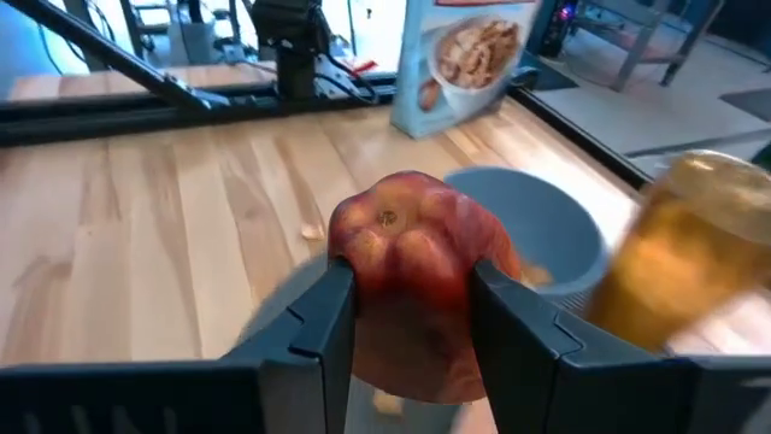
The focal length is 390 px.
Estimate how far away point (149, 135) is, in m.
0.48
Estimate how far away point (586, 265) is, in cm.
31.9
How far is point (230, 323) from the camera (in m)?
0.31
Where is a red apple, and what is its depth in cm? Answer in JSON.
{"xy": [413, 233], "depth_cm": 10.0}
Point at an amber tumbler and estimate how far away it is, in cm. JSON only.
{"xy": [692, 258], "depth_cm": 23.5}
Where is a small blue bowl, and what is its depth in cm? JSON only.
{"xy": [547, 222], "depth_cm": 37.4}
